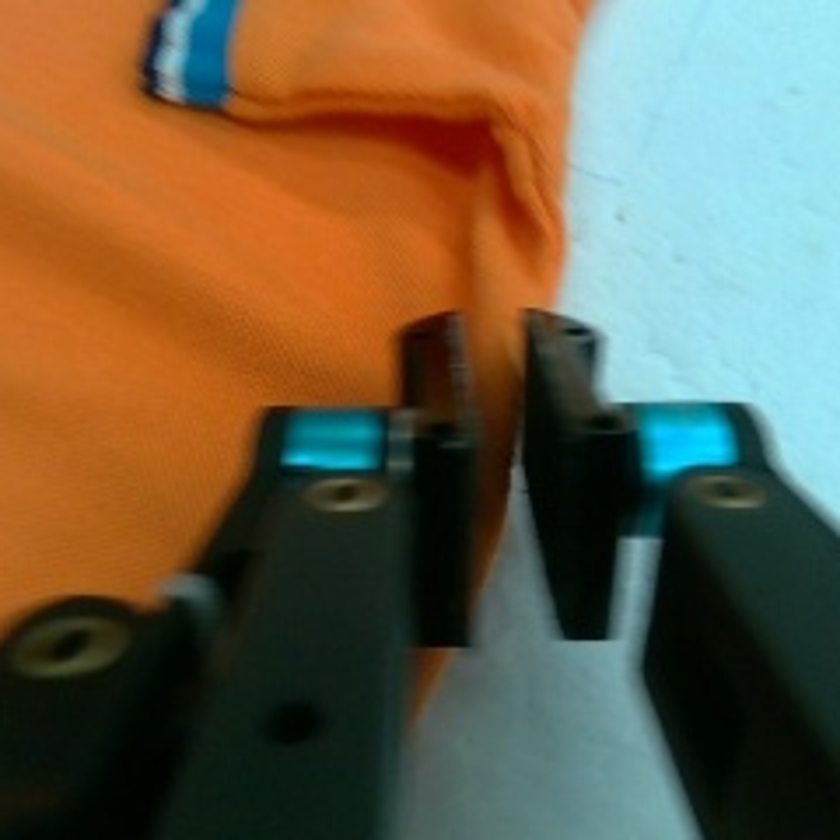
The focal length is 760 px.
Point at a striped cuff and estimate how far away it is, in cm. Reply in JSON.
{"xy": [187, 64], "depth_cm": 13.7}
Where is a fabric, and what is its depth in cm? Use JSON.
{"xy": [36, 267], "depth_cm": 11.8}
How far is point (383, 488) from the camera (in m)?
0.076
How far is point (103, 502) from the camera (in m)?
0.105
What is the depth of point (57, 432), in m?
0.107
